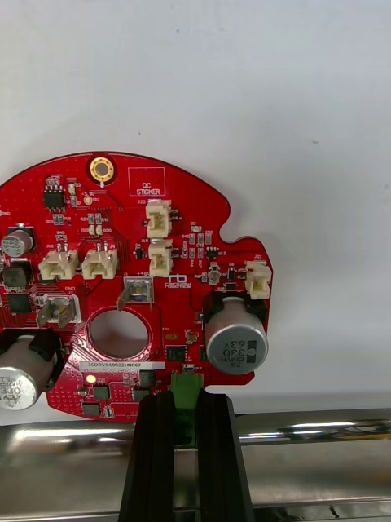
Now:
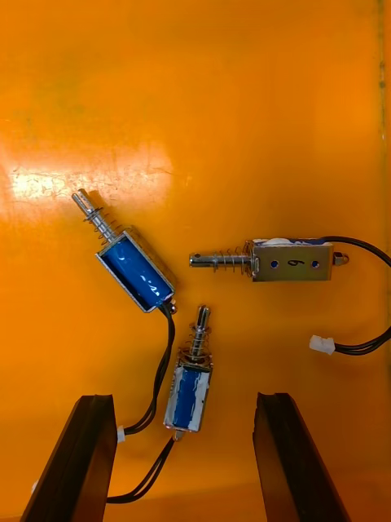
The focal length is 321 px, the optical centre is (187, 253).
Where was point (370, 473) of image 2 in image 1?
out of view
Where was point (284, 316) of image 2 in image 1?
out of view
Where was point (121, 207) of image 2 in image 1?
out of view
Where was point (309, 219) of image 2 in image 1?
out of view
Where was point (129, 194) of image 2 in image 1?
out of view
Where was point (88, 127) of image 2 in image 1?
out of view
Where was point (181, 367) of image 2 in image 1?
out of view
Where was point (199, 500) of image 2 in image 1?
out of view
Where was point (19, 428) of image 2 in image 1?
out of view
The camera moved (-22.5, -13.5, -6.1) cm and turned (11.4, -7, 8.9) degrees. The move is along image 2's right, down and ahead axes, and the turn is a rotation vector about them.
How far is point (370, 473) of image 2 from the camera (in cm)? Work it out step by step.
In image 1: out of view, so can't triangulate
Estimated depth ≈ 15.2 cm
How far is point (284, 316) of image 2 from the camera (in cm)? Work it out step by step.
In image 1: out of view, so can't triangulate
Estimated depth ≈ 13.9 cm
